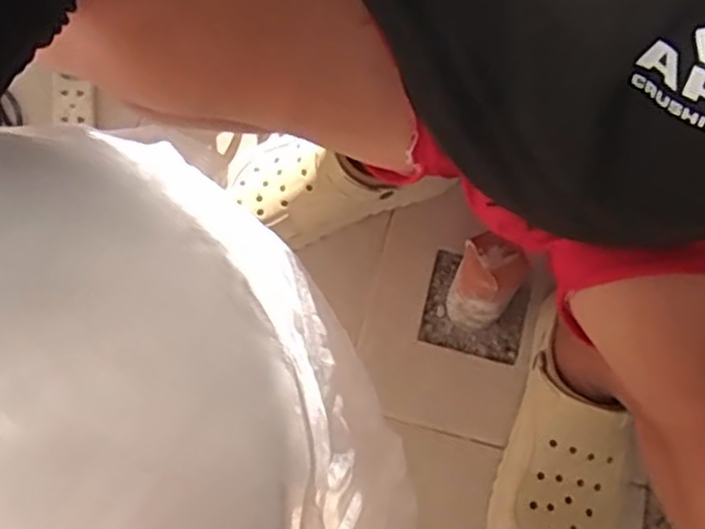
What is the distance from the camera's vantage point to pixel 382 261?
0.78 metres

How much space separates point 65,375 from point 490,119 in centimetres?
22.2

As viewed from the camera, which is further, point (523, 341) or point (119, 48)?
point (523, 341)

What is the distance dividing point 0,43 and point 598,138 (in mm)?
252

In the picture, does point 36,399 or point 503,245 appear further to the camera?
point 503,245

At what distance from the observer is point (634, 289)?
0.48 metres

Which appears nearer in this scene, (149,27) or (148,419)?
(148,419)

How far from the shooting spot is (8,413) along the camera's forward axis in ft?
0.93

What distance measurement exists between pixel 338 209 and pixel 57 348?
0.48 meters

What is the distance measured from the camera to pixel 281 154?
0.77 m

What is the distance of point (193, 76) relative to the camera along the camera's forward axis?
452 millimetres

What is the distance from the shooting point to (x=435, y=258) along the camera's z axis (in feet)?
2.60

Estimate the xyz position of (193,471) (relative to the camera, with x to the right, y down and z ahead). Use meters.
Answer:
(-0.059, 0.077, 0.280)

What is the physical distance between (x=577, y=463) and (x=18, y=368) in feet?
1.67

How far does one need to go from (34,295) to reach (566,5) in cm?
22.5

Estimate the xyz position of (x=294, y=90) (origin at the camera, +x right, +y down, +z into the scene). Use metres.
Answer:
(-0.037, -0.111, 0.478)

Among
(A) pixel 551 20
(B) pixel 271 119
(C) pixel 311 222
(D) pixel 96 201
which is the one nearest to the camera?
(A) pixel 551 20

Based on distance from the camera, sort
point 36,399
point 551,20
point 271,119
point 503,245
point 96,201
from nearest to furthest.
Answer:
point 551,20
point 36,399
point 96,201
point 271,119
point 503,245

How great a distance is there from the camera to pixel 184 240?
0.32 meters

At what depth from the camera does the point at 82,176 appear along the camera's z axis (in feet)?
1.09

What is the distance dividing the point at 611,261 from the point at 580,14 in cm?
26.6

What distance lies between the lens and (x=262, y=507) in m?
0.29

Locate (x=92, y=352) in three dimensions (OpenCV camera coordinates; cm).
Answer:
(-10.1, 3.4, 29.0)
